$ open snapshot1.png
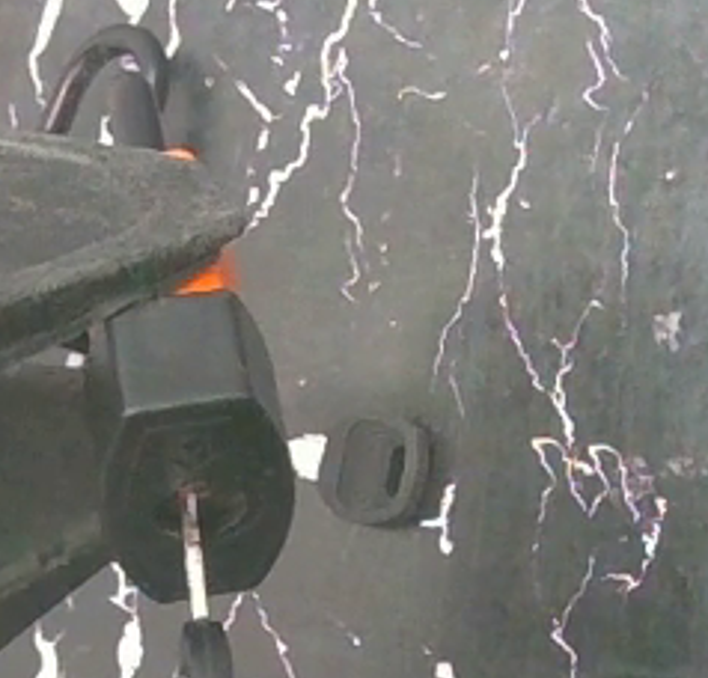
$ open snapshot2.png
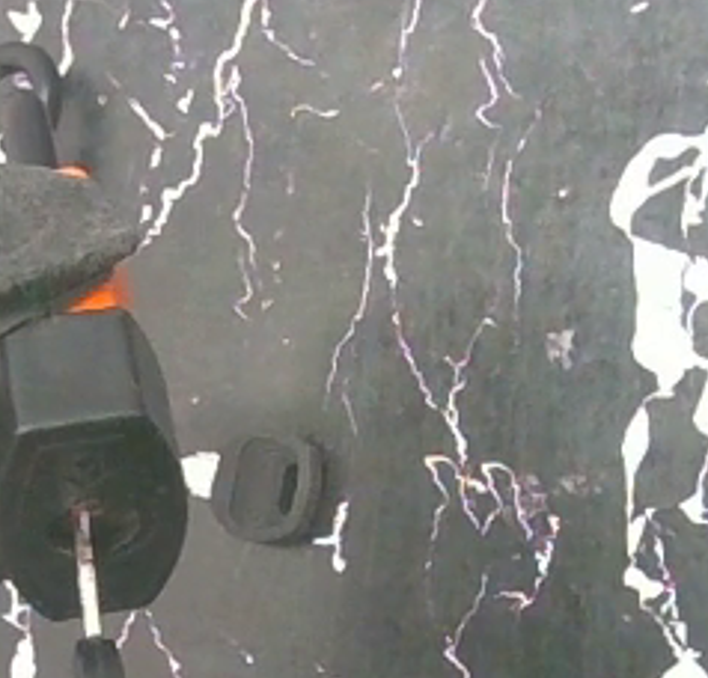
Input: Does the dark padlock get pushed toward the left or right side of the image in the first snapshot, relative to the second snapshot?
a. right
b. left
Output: a
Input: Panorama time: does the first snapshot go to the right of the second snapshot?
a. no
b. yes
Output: a
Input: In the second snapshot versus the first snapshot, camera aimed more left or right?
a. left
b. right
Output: b
